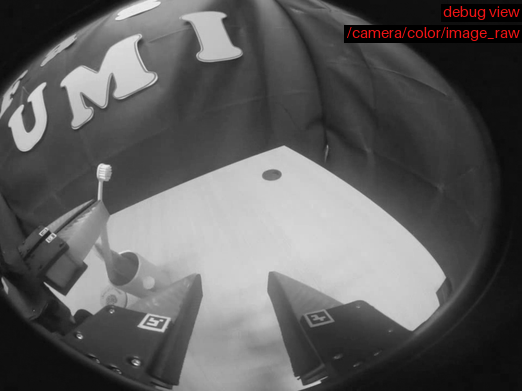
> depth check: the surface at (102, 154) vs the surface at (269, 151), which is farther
the surface at (269, 151)
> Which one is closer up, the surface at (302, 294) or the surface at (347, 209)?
the surface at (302, 294)
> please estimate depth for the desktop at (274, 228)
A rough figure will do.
36 centimeters
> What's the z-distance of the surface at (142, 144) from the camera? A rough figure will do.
44 centimeters
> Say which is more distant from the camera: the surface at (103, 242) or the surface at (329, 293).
the surface at (329, 293)
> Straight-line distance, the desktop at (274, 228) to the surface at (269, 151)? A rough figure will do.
39 centimeters
